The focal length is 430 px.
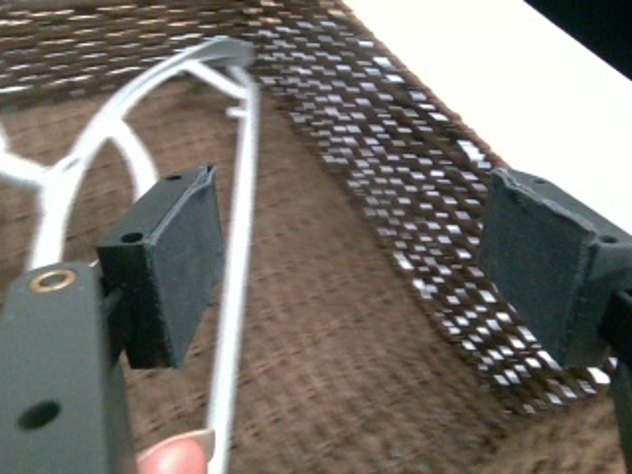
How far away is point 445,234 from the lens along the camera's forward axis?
255 millimetres

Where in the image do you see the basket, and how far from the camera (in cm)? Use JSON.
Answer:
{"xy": [403, 188], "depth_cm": 27.3}

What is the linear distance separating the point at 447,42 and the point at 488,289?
16.05 inches

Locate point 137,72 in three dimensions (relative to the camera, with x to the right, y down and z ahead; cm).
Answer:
(-14.4, -13.3, 34.9)

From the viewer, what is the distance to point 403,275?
29.5 cm

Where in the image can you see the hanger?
(239, 218)

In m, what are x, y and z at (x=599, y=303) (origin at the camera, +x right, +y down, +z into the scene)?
(0.054, 0.013, 0.080)

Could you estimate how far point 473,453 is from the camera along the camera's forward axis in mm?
237

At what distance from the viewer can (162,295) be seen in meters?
0.082

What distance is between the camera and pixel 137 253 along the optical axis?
7.8 cm

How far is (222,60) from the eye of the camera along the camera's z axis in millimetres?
371

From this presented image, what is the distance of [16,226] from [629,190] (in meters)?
0.535

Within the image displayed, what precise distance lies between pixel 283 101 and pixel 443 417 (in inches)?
10.62

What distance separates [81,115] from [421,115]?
0.245 meters

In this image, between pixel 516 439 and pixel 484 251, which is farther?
pixel 516 439

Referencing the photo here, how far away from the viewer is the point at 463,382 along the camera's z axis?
26.1 centimetres

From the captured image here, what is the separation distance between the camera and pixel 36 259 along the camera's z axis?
24.5cm

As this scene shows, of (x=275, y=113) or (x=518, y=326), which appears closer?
(x=518, y=326)

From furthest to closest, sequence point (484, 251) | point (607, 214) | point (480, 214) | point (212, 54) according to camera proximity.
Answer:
point (607, 214)
point (212, 54)
point (480, 214)
point (484, 251)
